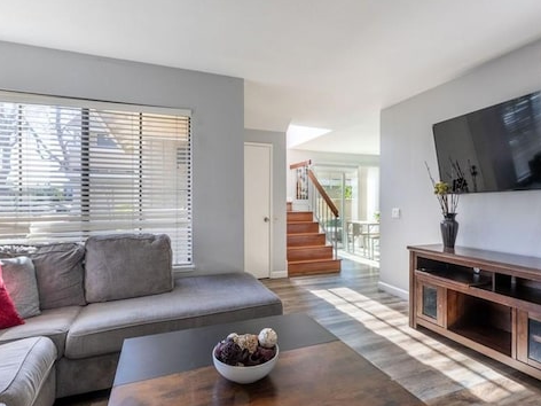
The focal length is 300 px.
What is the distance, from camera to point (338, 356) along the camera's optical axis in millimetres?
1363

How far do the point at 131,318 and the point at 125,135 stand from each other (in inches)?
65.3

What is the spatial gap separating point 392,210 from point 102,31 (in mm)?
3522

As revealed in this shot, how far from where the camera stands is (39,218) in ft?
8.48

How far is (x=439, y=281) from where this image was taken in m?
2.62

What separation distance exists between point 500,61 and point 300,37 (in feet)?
5.98

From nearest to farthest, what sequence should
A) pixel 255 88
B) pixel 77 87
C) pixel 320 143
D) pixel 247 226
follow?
pixel 77 87, pixel 255 88, pixel 247 226, pixel 320 143

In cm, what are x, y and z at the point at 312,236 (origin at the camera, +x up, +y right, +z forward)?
(-63, 79, 565)

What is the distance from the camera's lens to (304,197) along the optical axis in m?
7.03

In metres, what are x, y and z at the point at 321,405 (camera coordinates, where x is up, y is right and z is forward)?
(-0.69, 0.18, 1.04)

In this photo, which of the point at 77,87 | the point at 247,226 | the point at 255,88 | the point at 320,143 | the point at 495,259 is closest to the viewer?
the point at 495,259

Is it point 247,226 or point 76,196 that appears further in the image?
point 247,226

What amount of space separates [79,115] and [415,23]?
2778 millimetres

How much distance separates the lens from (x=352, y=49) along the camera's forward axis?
2.47 m

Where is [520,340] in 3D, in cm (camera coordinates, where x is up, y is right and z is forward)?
(-94, 172, 202)

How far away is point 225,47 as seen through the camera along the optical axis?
2.50 metres

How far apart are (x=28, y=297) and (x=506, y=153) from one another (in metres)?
3.69

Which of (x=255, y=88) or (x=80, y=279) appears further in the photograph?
(x=255, y=88)

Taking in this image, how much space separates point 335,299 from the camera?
12.4ft

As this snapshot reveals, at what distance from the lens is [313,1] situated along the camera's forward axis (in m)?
1.88

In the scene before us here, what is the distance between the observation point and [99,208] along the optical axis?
275 centimetres

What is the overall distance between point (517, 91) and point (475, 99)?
37cm

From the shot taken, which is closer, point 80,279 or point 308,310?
point 80,279
